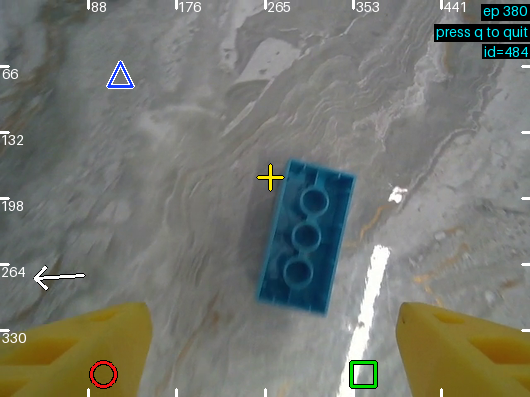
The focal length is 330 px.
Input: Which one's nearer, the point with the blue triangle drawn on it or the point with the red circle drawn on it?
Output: The point with the red circle drawn on it
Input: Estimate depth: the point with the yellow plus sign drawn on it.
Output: Around 16.6 centimeters
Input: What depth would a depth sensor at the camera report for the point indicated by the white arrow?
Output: Around 15.2 centimeters
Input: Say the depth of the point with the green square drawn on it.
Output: Around 16.1 centimeters
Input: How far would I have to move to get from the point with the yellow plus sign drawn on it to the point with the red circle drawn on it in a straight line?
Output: Around 11.4 centimeters
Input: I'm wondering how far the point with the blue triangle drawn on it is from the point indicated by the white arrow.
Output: Around 10.8 centimeters
